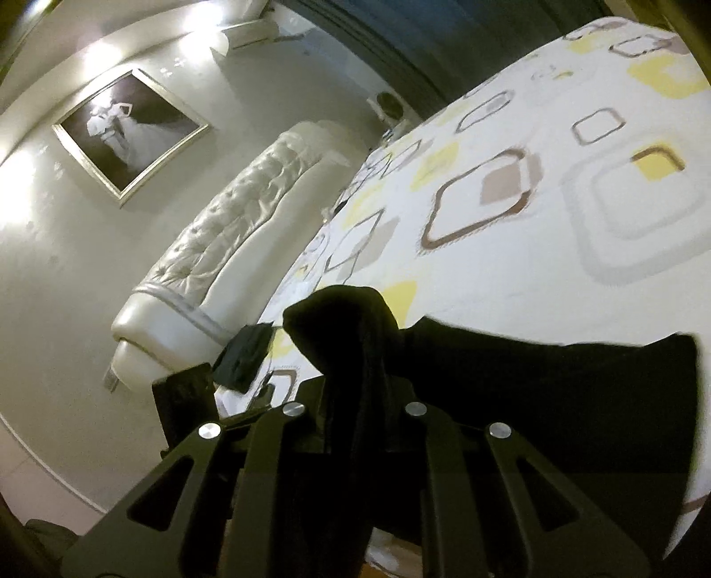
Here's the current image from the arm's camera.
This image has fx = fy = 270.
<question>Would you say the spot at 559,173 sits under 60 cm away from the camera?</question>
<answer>Yes</answer>
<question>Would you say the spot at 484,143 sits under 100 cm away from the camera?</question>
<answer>Yes</answer>
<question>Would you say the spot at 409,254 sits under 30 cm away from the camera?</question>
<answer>No</answer>
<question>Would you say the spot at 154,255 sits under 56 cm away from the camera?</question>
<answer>No</answer>
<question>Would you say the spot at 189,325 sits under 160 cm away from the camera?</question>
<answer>Yes</answer>
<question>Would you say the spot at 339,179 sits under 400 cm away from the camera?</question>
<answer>Yes</answer>
